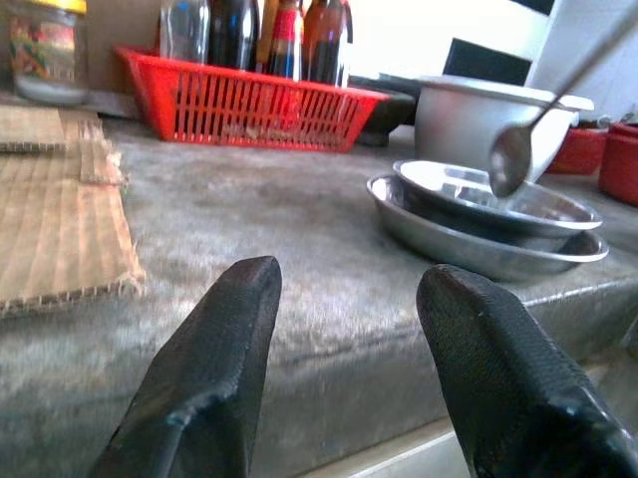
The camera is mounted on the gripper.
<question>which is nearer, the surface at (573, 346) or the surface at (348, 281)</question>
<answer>the surface at (348, 281)</answer>
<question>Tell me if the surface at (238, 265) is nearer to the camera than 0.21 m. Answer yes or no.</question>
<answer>yes</answer>
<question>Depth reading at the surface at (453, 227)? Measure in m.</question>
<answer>0.255 m</answer>
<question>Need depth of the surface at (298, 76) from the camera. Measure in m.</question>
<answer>0.495 m</answer>
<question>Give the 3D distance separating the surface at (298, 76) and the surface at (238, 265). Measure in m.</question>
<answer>0.445 m</answer>
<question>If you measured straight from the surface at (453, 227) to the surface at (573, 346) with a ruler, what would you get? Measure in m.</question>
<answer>0.143 m</answer>
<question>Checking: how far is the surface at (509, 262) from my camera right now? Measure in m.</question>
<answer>0.236 m</answer>
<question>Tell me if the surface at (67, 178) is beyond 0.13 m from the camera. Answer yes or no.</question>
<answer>yes</answer>
